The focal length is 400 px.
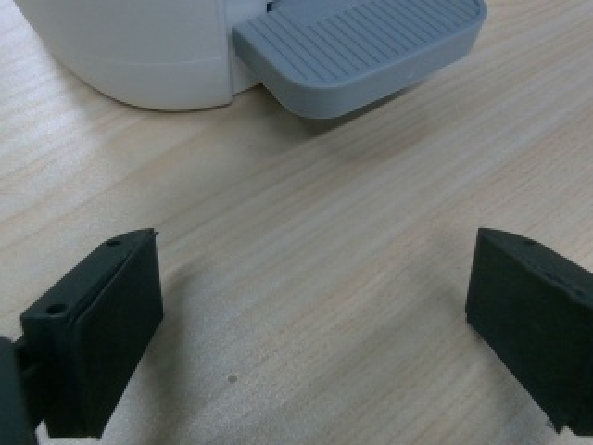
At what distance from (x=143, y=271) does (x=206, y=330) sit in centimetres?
3.0

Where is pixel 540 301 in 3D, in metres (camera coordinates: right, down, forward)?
(0.042, 0.014, 0.071)

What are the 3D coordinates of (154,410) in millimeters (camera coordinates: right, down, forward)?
(-34, 45, 94)

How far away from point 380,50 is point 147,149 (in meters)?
0.08

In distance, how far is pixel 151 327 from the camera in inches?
3.55

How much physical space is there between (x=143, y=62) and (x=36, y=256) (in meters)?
0.06

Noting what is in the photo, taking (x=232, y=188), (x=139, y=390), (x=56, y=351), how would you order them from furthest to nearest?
(x=232, y=188) → (x=139, y=390) → (x=56, y=351)

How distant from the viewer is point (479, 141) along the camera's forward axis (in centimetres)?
13.8

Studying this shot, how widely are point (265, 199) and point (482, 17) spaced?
3.26 inches

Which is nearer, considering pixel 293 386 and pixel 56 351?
pixel 56 351

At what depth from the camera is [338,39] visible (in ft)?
0.37

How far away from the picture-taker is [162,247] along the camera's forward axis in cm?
11.4

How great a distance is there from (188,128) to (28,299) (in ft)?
0.23

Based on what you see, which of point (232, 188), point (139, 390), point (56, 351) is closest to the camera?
point (56, 351)

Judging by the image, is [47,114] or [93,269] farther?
[47,114]

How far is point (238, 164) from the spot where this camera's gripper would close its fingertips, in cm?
4.0

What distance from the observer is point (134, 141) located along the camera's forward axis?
132mm

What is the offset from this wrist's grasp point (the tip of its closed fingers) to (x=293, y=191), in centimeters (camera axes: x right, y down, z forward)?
(-0.7, -1.7, 1.1)

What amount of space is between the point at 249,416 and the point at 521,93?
144 millimetres

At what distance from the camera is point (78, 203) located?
120 mm

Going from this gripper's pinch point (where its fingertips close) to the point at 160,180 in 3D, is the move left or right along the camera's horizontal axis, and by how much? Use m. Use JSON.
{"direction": "left", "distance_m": 0.049}

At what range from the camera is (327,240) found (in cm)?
11.8

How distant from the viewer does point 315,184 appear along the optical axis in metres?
0.13

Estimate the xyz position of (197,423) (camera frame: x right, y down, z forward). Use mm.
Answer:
(-23, 47, 93)

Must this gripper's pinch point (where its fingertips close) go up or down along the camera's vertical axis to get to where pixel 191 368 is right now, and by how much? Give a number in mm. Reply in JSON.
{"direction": "down", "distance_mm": 28}

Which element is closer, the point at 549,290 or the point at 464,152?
the point at 549,290

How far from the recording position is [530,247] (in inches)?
3.11
